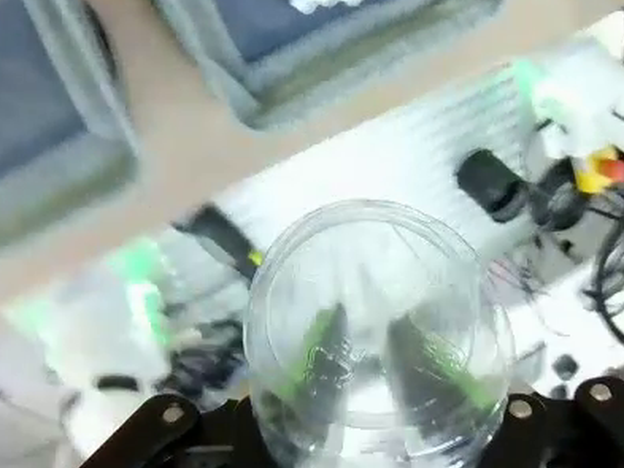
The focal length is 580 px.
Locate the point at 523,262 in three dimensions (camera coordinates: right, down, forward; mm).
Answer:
(421, 61, 1099)

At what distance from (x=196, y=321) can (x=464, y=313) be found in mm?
785

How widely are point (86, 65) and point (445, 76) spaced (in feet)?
1.218

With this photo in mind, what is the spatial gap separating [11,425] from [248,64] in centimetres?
198.9

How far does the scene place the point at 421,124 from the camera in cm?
81.4

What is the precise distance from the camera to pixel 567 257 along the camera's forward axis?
1064 millimetres

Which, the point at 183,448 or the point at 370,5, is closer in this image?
the point at 183,448

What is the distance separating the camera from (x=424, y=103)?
794 mm

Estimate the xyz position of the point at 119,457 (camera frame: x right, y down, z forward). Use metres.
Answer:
(-0.036, 0.042, 0.098)

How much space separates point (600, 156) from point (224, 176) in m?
0.685

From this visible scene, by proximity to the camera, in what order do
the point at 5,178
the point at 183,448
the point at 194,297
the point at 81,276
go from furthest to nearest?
1. the point at 194,297
2. the point at 81,276
3. the point at 5,178
4. the point at 183,448

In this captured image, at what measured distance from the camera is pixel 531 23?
59.3 cm

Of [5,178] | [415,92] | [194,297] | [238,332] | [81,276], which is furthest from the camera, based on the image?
[238,332]

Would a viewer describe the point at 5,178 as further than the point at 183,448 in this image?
Yes

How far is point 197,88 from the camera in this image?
506 mm

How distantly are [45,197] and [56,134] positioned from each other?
0.059 metres

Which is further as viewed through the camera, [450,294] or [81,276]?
[81,276]

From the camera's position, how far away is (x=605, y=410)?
101 millimetres

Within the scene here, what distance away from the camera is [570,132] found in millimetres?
844

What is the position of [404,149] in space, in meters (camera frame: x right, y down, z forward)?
(0.135, -0.123, 0.831)

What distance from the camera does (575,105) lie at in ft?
2.561

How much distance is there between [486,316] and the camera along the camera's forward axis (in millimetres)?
107

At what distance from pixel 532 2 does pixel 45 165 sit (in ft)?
1.764
